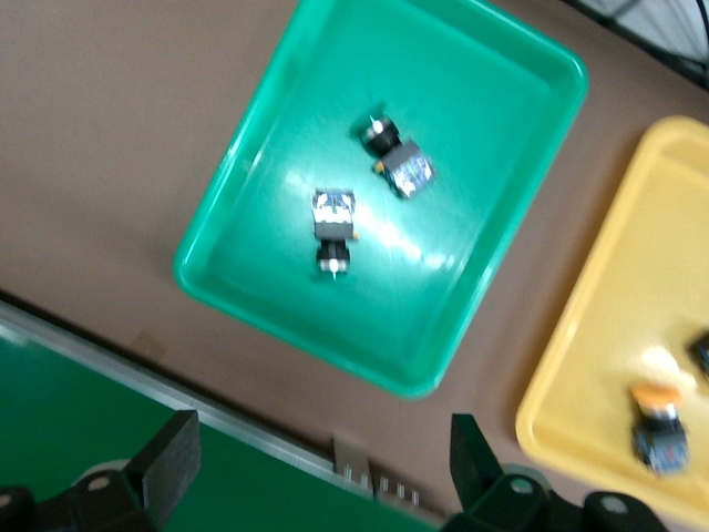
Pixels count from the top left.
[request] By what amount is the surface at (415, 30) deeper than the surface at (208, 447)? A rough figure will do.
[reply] 6 cm farther.
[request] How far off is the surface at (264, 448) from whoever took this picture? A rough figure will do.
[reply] I'd estimate 33 cm.
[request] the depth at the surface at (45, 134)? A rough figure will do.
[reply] Estimated at 37 cm.
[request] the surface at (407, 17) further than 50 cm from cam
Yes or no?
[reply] no
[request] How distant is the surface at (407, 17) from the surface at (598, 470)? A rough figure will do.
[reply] It's about 45 cm.
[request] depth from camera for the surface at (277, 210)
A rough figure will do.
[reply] I'd estimate 38 cm.
